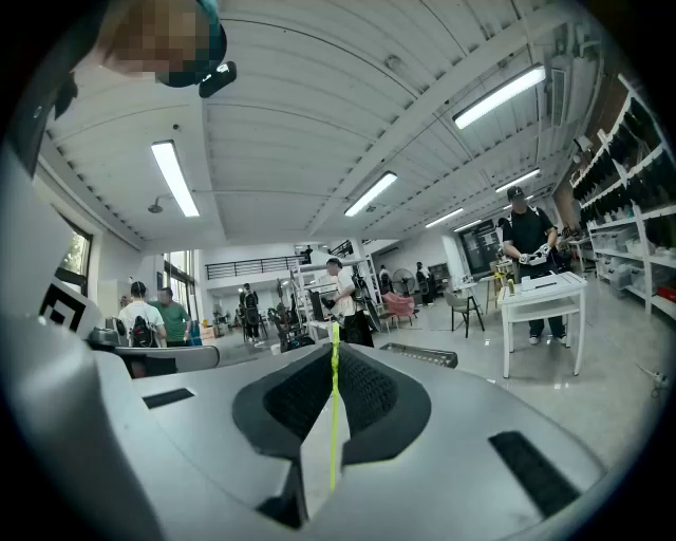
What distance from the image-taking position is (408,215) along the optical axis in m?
4.23

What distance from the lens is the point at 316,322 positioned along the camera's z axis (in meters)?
2.62

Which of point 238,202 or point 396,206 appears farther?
point 396,206

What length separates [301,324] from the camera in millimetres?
3314

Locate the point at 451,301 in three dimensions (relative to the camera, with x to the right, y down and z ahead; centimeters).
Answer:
(181.7, 56.6, 227.5)

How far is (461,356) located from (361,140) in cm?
298.6

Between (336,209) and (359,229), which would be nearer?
(336,209)

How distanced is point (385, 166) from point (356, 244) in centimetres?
259.5

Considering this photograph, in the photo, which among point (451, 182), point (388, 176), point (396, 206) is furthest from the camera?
point (396, 206)

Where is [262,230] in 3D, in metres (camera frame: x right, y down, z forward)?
(-1.800, -0.839, 3.437)

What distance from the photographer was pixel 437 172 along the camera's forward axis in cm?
248.7

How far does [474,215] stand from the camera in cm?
447.2

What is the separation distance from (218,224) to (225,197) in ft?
1.91

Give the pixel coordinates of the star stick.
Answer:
(335, 403)

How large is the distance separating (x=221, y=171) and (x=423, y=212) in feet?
15.75

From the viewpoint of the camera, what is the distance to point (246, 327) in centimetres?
408.1

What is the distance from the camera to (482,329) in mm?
1976

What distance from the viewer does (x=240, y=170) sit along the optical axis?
1660mm
